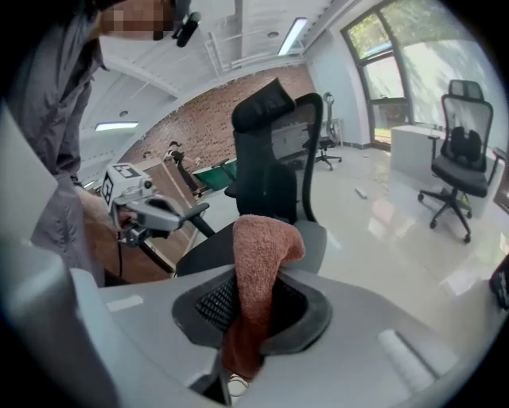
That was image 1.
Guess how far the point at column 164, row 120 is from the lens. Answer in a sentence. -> The point at column 164, row 120 is at a depth of 2.48 m.
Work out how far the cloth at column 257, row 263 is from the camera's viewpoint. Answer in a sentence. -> The distance from the camera to the cloth at column 257, row 263 is 0.07 m.
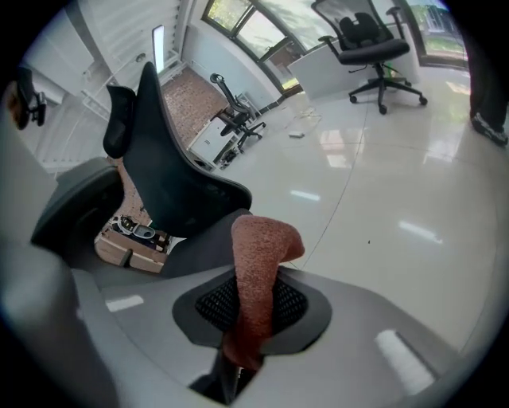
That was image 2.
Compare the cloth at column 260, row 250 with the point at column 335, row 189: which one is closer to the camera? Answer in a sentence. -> In this photo, of the cloth at column 260, row 250 and the point at column 335, row 189, the one closer to the camera is the cloth at column 260, row 250.
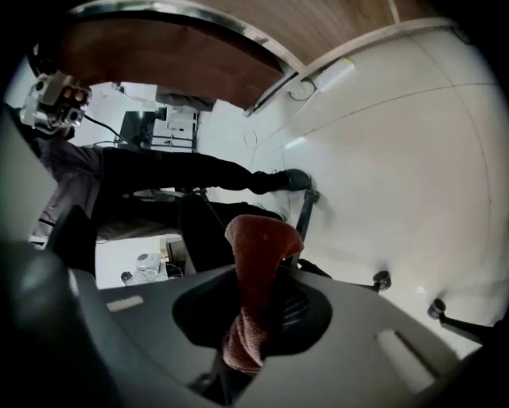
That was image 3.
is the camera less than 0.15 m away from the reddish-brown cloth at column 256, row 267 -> Yes
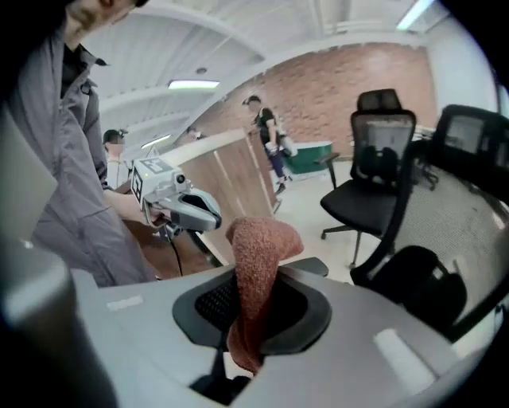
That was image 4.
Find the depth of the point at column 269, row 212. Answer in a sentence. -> The estimated depth of the point at column 269, row 212 from the camera is 1.27 m.
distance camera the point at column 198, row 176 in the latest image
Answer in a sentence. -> The point at column 198, row 176 in the latest image appears at a camera distance of 0.61 m.
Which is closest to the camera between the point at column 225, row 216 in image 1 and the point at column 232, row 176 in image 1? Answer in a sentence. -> Between the point at column 232, row 176 in image 1 and the point at column 225, row 216 in image 1, the nearer to the camera turns out to be the point at column 232, row 176 in image 1.
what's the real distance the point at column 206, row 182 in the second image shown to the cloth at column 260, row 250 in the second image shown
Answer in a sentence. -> Between the point at column 206, row 182 in the second image shown and the cloth at column 260, row 250 in the second image shown, the distance is 0.23 m.
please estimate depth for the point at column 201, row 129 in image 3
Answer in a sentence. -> The range from the camera to the point at column 201, row 129 in image 3 is 2.36 m.
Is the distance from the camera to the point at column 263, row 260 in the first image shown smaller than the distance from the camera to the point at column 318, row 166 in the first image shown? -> Yes
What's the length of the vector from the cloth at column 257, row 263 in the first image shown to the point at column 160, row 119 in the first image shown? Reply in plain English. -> Straight-line distance, the cloth at column 257, row 263 in the first image shown to the point at column 160, row 119 in the first image shown: 4.32 m.
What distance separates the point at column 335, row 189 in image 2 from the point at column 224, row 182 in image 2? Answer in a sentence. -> The Euclidean distance from the point at column 335, row 189 in image 2 to the point at column 224, row 182 in image 2 measures 0.58 m.
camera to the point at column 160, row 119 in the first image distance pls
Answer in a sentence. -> From the lens, the point at column 160, row 119 in the first image is about 2.43 m away.
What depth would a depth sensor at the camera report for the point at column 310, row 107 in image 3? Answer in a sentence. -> Looking through the camera, the point at column 310, row 107 in image 3 is about 0.45 m away.
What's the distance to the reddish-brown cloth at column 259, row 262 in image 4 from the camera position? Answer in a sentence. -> Looking through the camera, the reddish-brown cloth at column 259, row 262 in image 4 is about 0.08 m away.
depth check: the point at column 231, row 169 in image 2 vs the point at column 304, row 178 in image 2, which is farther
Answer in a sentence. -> Comparing the point at column 231, row 169 in image 2 with the point at column 304, row 178 in image 2, the object at greater depth is the point at column 231, row 169 in image 2.
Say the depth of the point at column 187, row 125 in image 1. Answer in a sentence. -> Looking through the camera, the point at column 187, row 125 in image 1 is about 2.67 m away.
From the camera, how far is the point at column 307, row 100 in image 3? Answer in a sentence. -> The point at column 307, row 100 in image 3 is at a depth of 0.45 m.
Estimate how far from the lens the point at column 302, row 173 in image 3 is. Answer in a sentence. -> The estimated depth of the point at column 302, row 173 in image 3 from the camera is 0.53 m.
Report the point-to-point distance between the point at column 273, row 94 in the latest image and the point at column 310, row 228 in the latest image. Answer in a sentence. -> The distance separating the point at column 273, row 94 in the latest image and the point at column 310, row 228 in the latest image is roughly 2.99 m.
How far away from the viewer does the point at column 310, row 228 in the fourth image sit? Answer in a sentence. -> Looking through the camera, the point at column 310, row 228 in the fourth image is about 1.21 m away.
